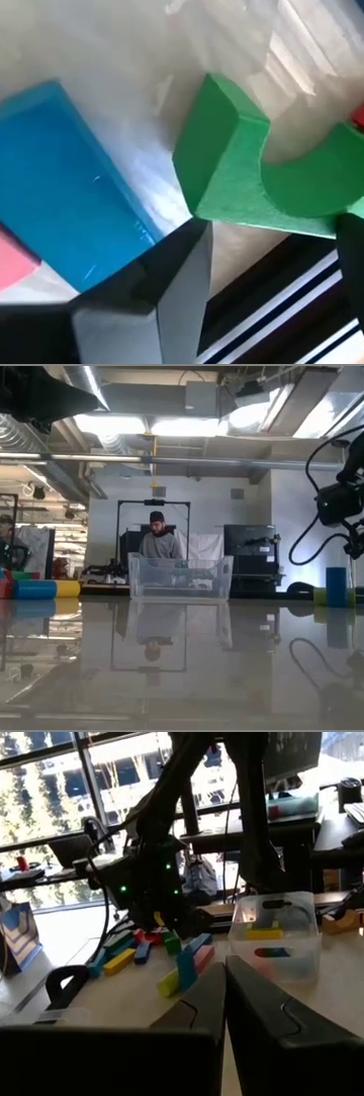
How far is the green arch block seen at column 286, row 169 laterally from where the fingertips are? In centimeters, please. right 0.6 cm
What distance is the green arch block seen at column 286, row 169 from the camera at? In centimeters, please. 11.9 cm
